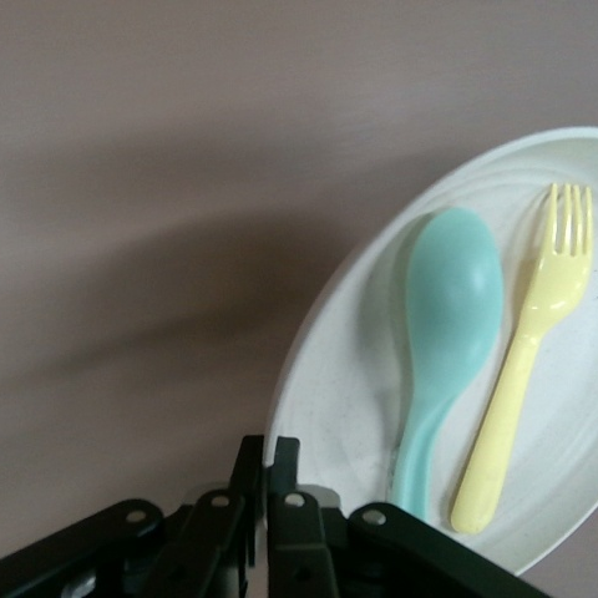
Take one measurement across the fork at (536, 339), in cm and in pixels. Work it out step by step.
True span ≈ 14.3 cm
Edge pixels: (478, 530), (581, 195)
Span in the image = √((581 − 478)² + (530 − 195)²) = 350 px
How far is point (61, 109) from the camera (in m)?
0.191
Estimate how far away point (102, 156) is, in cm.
20.0
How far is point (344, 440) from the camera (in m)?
0.169
